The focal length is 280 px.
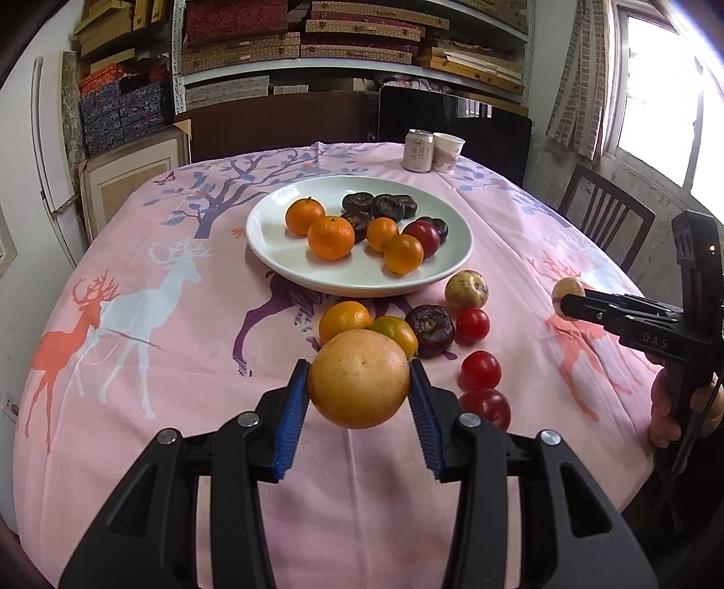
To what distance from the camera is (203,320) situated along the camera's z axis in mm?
219

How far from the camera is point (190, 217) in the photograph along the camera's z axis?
356mm

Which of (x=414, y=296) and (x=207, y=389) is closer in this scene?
(x=207, y=389)

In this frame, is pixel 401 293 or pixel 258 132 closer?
pixel 401 293

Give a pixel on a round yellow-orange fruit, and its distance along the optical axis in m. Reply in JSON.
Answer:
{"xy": [358, 378], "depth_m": 0.099}

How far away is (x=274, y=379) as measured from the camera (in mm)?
187

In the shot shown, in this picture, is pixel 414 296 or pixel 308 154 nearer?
pixel 414 296

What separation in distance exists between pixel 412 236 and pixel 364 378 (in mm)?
191

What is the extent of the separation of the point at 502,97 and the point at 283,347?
180.0 cm

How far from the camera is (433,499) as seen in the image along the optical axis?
12.8 cm

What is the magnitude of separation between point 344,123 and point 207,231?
3.493 feet

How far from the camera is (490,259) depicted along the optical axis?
12.52 inches

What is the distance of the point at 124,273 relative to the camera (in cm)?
25.0

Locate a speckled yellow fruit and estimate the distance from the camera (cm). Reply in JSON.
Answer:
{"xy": [465, 289], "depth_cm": 22.3}

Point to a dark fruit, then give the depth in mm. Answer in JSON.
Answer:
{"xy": [429, 324], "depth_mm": 211}

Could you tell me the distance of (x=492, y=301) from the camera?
26.1 cm

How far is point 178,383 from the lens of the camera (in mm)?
170

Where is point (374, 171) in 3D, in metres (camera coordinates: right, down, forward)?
(0.033, -0.255, 0.521)

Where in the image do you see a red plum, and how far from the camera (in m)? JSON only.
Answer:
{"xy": [486, 407], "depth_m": 0.142}

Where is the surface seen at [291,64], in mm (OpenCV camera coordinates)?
(-290, -1020, 870)

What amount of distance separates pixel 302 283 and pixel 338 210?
174 millimetres

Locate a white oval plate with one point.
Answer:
(280, 254)
